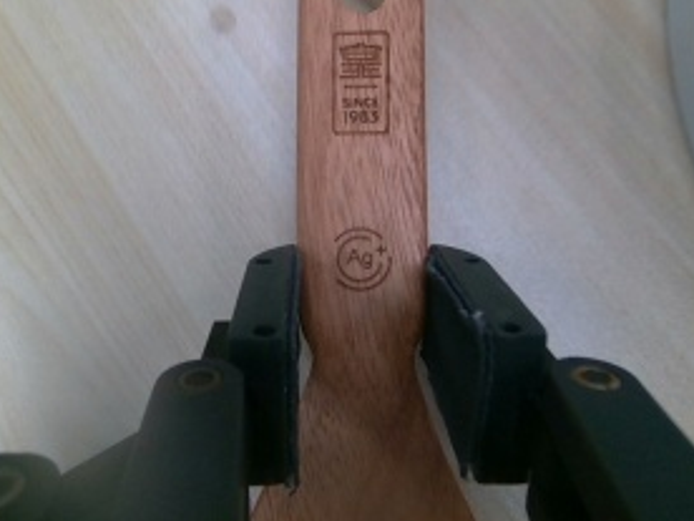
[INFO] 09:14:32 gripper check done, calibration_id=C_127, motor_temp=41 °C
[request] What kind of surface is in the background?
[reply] It is a pale surface with a wood-grain pattern.
[request] Under 50 millimetres from the camera, the handle located at (360, 210)? Yes or no?
[reply] no
[request] Does the surface at (549, 391) fall at a range of less than 38 millimetres from the camera? Yes or no?
[reply] no
[request] What's the distance to the surface at (343, 164) from the camera position? [mm] Just the number.
[reply] 89
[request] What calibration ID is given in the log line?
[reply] The calibration ID is C_127.
[request] Tell me which of the surface at (408, 502) and the surface at (501, 210) is more distant from the lens.
[reply] surface at (501, 210)
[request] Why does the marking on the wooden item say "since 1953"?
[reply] It doesn't say 1953; the marking reads "since 1983".
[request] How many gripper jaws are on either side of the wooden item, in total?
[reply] There are two gripper jaws.
